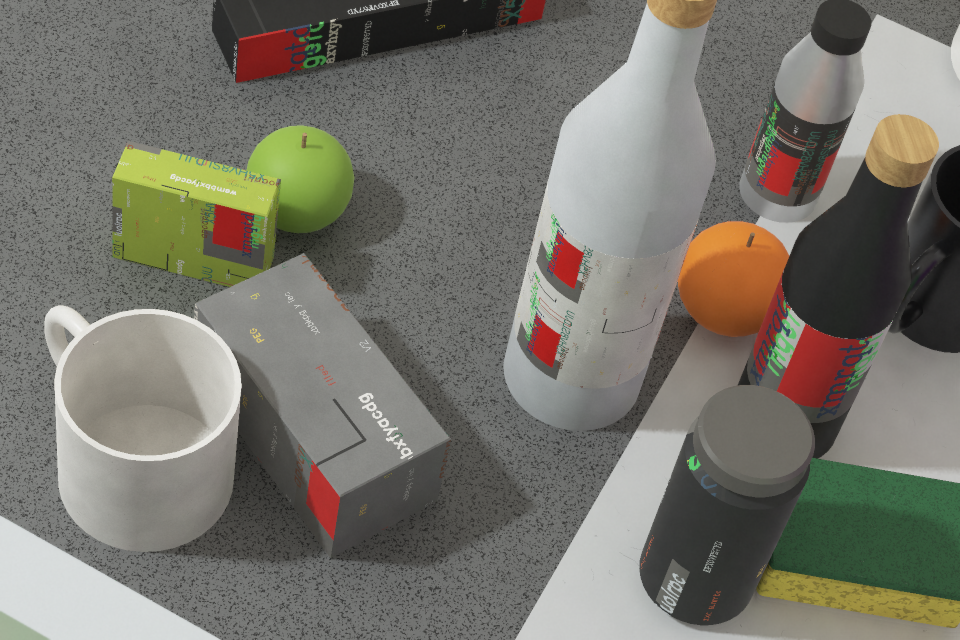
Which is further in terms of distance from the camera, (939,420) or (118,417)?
(939,420)

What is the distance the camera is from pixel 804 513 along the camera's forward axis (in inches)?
43.55

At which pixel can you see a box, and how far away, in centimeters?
(193, 215), 114.4 centimeters

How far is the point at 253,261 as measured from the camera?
1164mm

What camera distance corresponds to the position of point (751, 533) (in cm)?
102.1

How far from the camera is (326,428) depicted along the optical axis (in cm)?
106.9

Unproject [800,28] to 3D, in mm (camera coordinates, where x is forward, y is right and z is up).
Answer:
(1368, 202, 184)

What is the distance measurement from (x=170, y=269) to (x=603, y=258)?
0.268 m

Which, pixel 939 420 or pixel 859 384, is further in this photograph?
pixel 939 420

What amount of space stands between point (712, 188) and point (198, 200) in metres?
0.319

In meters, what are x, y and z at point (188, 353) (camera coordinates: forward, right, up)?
(1.087, -0.146, -0.017)

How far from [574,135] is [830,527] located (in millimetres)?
248

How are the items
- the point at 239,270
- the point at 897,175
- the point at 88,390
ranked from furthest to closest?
the point at 239,270 → the point at 88,390 → the point at 897,175

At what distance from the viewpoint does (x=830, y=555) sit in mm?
1093

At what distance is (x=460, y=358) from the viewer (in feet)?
3.869

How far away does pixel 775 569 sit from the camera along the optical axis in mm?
1089

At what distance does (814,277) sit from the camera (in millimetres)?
1056

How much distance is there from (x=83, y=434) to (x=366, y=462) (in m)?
0.138
